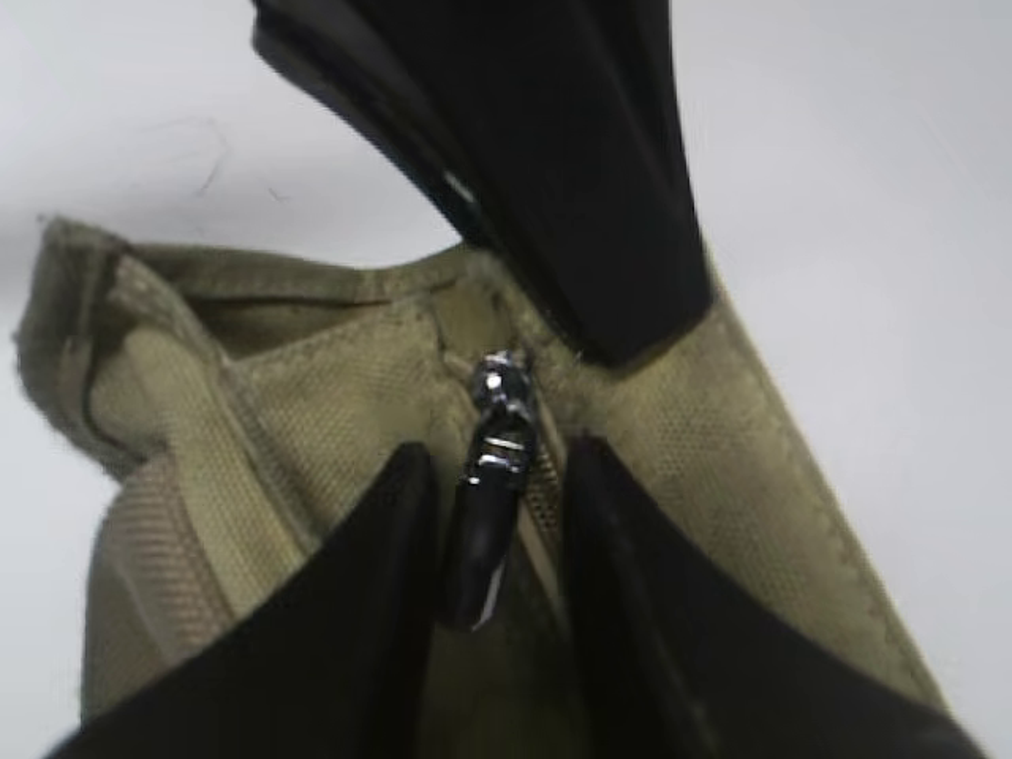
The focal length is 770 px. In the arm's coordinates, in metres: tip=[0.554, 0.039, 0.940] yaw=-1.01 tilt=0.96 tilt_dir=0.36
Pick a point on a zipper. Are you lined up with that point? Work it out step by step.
Zipper: at (503, 415)
Spot straight below the gripper: (497, 519)
Error right in the image ≈ 0.001 m
Error up in the image ≈ 0.017 m
Image right, in the arm's axes = (cos(yaw), sin(yaw)) = (cos(-1.01), sin(-1.01)) = (0.532, -0.847)
Image up, in the arm's axes = (-sin(yaw), cos(yaw)) = (0.847, 0.532)
Move = error right × image right + error up × image up = 0.001 × (0.532, -0.847) + 0.017 × (0.847, 0.532) = (0.015, 0.008) m
Goal = tip + move = (0.554, 0.039) + (0.015, 0.008) = (0.569, 0.047) m
Distance to move = √(0.015² + 0.008²) = 0.017 m
Lined up (within 0.02 m)? 0.017 < 0.02, so yes
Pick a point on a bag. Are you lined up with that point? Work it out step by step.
Bag: at (318, 411)
Spot straight below the gripper: (497, 519)
Error right in the image ≈ -0.029 m
Error up in the image ≈ 0.019 m
Image right, in the arm's axes = (cos(yaw), sin(yaw)) = (cos(-1.01), sin(-1.01)) = (0.532, -0.847)
Image up, in the arm's axes = (-sin(yaw), cos(yaw)) = (0.847, 0.532)
Move = error right × image right + error up × image up = -0.029 × (0.532, -0.847) + 0.019 × (0.847, 0.532) = (0.001, 0.035) m
Goal = tip + move = (0.554, 0.039) + (0.001, 0.035) = (0.555, 0.074) m
Distance to move = √(0.001² + 0.035²) = 0.035 m
Lined up (within 0.02 m)? 0.035 ≥ 0.02, so no
